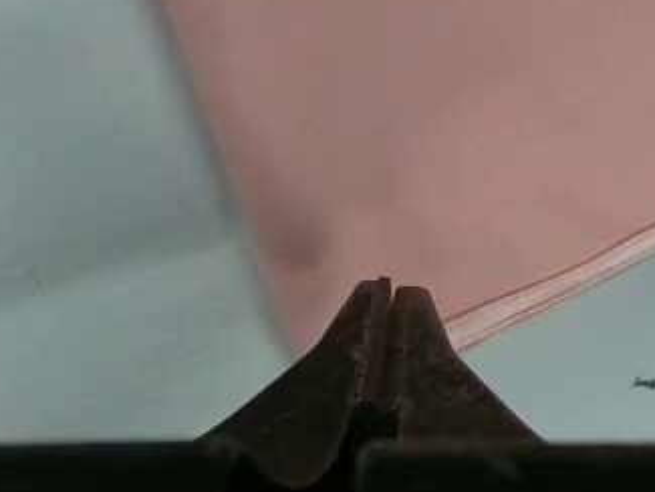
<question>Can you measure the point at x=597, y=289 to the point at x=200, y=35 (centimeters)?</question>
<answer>13.0</answer>
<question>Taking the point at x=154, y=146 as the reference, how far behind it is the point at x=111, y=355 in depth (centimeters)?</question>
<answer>2.6</answer>
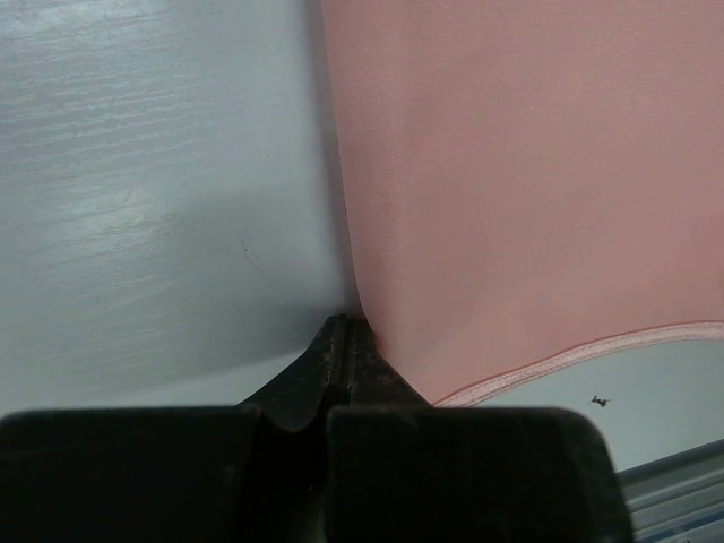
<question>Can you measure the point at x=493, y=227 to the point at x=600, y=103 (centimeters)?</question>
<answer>4.7</answer>
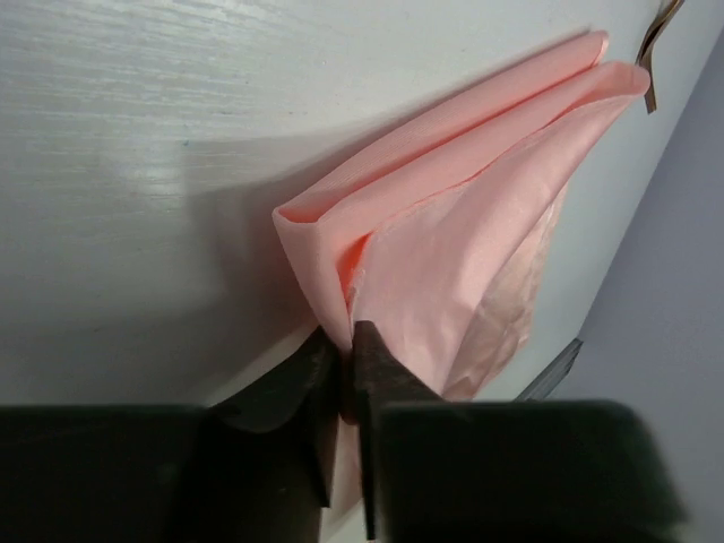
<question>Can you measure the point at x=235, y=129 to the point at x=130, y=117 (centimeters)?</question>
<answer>2.4</answer>
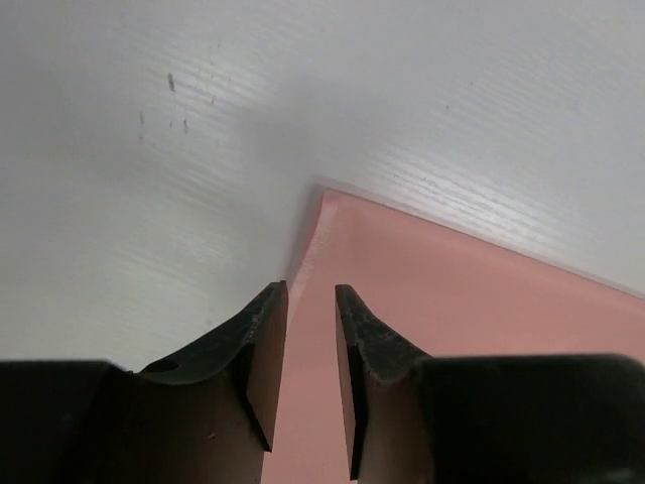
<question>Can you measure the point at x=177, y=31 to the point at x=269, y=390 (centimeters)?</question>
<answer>16.2</answer>
